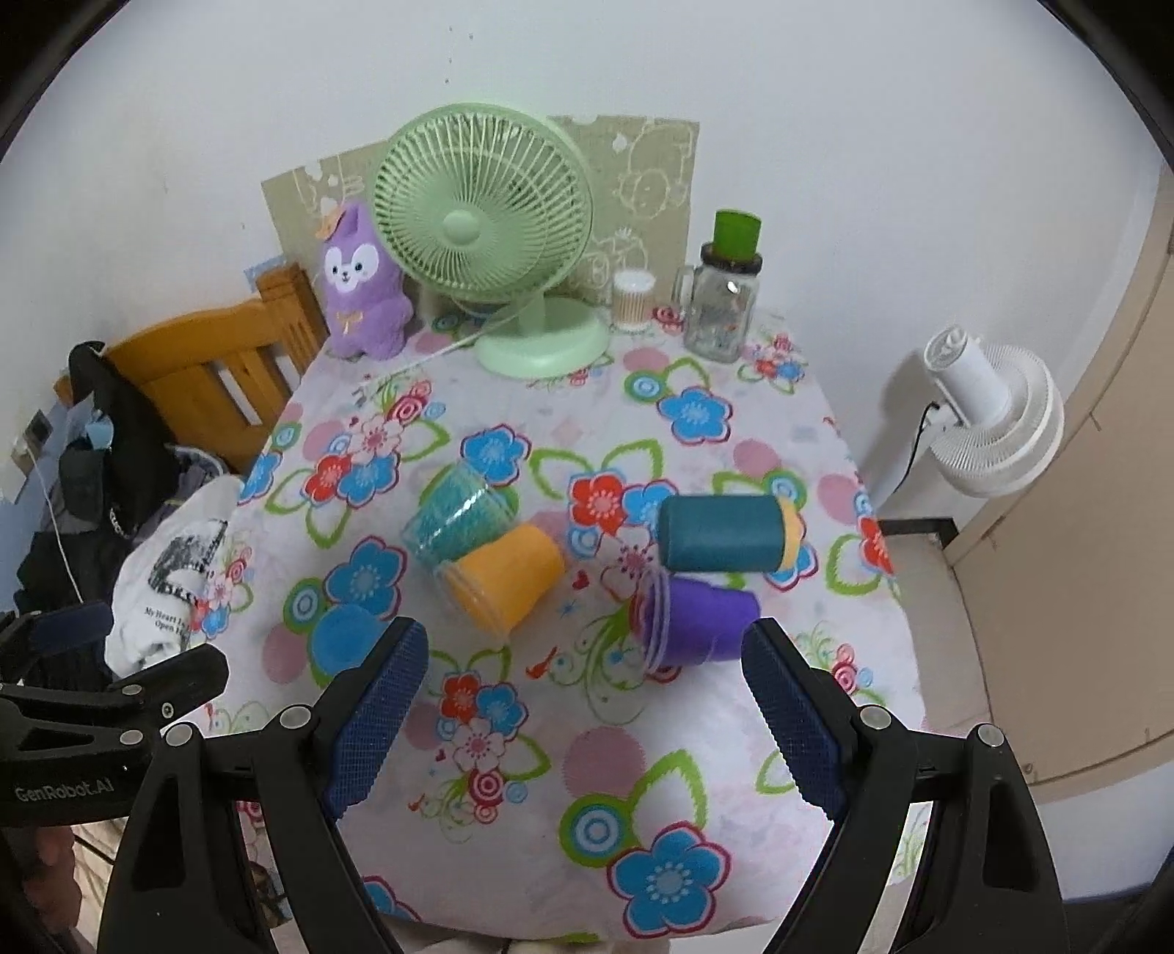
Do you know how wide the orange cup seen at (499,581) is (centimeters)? 5.8 cm
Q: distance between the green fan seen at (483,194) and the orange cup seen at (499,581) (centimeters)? 30.6 cm
